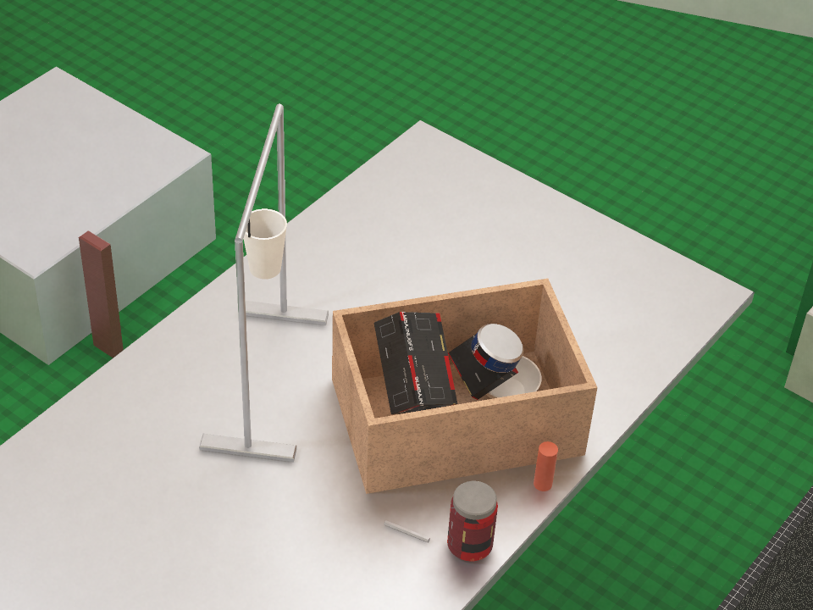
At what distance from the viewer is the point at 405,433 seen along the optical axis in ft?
8.409

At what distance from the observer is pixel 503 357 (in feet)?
8.774

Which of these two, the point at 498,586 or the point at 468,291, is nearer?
the point at 468,291

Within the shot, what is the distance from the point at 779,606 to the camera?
2.628m

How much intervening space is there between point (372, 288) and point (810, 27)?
102.54 inches

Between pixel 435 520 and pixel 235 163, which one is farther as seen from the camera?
pixel 235 163

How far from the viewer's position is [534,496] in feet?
8.719

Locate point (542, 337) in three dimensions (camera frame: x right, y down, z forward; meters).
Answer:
(0.238, 0.057, 2.823)

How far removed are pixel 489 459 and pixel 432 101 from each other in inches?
89.75

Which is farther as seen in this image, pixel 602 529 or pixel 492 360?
pixel 602 529

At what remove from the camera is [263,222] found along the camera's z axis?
251.4cm

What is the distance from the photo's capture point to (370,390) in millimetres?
2804

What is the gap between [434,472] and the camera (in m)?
2.652

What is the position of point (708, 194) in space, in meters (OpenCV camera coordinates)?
(0.847, -0.310, 4.525)

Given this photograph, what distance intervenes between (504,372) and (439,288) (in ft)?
1.147

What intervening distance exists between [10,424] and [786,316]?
1.976 meters

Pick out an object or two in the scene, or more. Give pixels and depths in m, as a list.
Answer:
- can [497,348]: 2.683 m

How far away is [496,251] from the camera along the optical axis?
3.076 meters
